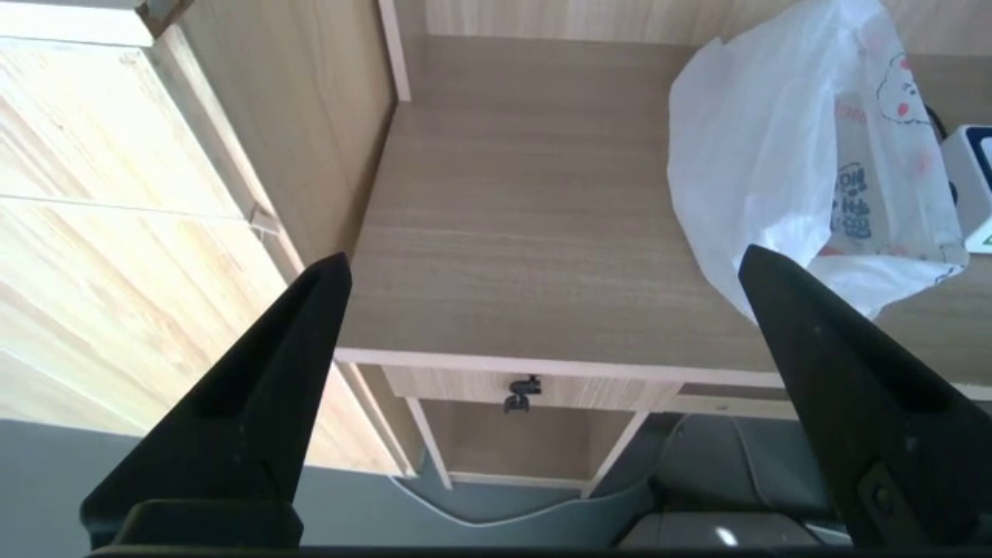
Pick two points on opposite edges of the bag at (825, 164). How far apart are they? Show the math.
True span ~ 24.1 cm
Edges: (680, 221), (930, 124)
Span in pixels = sqrt((930 - 680)**2 + (221 - 124)**2) = 268 px
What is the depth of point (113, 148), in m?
0.32
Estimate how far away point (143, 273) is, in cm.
44.0
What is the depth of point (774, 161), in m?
0.38
